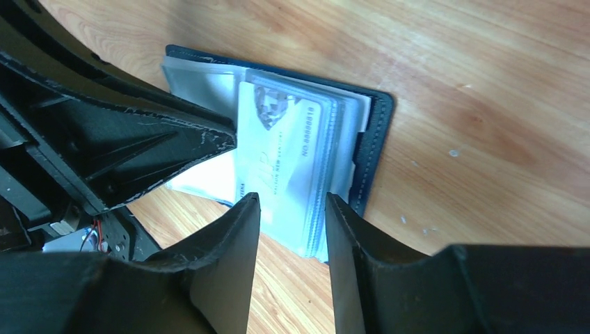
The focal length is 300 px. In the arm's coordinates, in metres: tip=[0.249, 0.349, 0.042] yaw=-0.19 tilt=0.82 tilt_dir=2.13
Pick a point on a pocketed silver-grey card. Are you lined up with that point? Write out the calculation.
Pocketed silver-grey card: at (278, 145)
Going straight down, the gripper lands at: (297, 192)
Offset right in the image ≈ -0.012 m
Offset up in the image ≈ 0.023 m
Image right, in the arm's axes = (cos(yaw), sin(yaw)) = (cos(-0.19), sin(-0.19)) = (0.982, -0.189)
Image up, in the arm's axes = (-sin(yaw), cos(yaw)) = (0.189, 0.982)
Move = offset right × image right + offset up × image up = -0.012 × (0.982, -0.189) + 0.023 × (0.189, 0.982) = (-0.007, 0.025) m
Target = tip + move = (0.249, 0.349) + (-0.007, 0.025) = (0.242, 0.374) m
Distance to move = √((-0.007)² + 0.025²) = 0.026 m
Lined up (within 0.02 m)? 0.026 ≥ 0.02, so no
